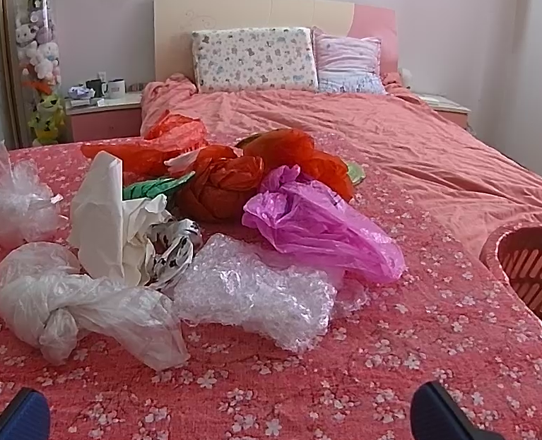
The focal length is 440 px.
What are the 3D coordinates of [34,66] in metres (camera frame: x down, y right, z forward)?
(-0.883, -1.272, 2.046)

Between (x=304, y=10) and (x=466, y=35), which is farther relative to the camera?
(x=466, y=35)

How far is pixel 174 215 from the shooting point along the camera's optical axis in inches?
15.84

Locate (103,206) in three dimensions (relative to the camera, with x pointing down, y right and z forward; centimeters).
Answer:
(-1.1, -12.0, 29.9)

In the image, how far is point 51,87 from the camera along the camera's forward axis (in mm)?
2137

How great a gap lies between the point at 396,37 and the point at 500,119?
115.7 cm

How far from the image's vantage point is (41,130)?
86.92 inches

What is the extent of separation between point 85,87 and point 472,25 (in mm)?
2650

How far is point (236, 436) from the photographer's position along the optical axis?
204 millimetres

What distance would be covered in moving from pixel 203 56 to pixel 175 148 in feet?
6.310

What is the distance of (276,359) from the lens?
258 millimetres

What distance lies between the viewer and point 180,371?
241 millimetres

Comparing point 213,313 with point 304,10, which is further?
point 304,10

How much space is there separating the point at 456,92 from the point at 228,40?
5.731ft

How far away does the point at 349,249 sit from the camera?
1.010 ft

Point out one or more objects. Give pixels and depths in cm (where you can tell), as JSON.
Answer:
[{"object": "knotted translucent white plastic bag", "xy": [85, 309], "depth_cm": 24.0}, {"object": "crumpled clear bubble wrap", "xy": [254, 292]}, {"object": "magenta plastic bag", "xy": [318, 225], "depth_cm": 33.5}, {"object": "cream paper bag", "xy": [103, 222], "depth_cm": 29.6}, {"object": "small bunched clear plastic bag", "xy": [15, 211]}]

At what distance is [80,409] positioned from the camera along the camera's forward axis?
0.207 metres

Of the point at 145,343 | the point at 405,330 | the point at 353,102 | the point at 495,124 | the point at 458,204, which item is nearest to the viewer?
the point at 145,343
